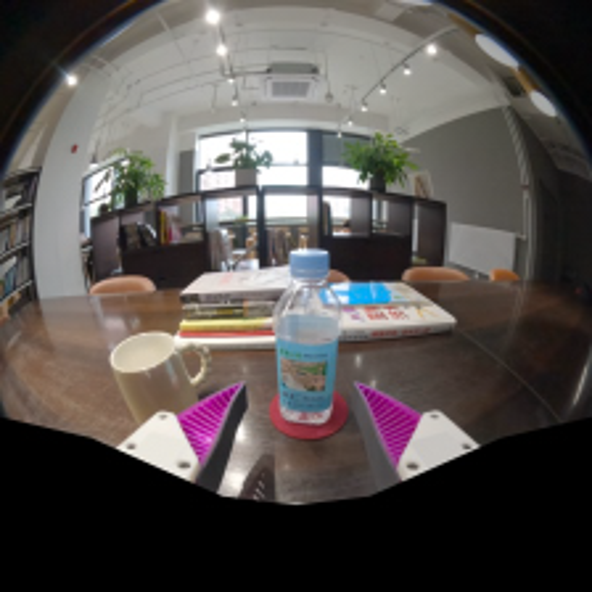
<question>Of the two ends of the x-interval covering the bottle at [307, 315] and the cup, which, left or right, is set by the cup?</question>
<answer>left</answer>
<question>If the picture were rotated 270 degrees clockwise, would the bottle at [307, 315] appear below or above the cup?</question>
<answer>above</answer>
